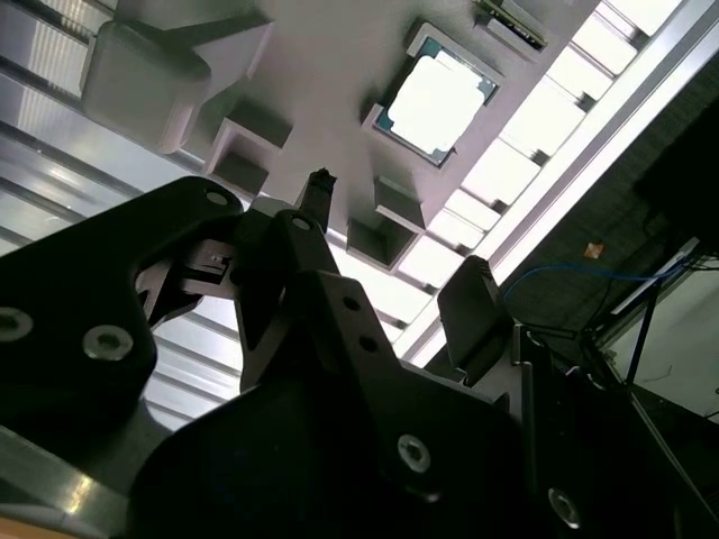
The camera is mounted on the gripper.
Input: How much farther into the scene does the point at column 384, row 121 lie than the point at column 527, row 391? Spell it out.
Output: Sixteen centimetres
Input: Find which of the cpu located at column 435, row 102 and the point at column 180, row 327 lies farther from the camera.
Output: The point at column 180, row 327
Input: How far does the point at column 384, row 121 sit from the cpu located at column 435, row 102? Spell it out.
Output: Three centimetres
Input: Need depth of the point at column 342, row 40 from the camera. Spell it out.
Output: Twenty-four centimetres
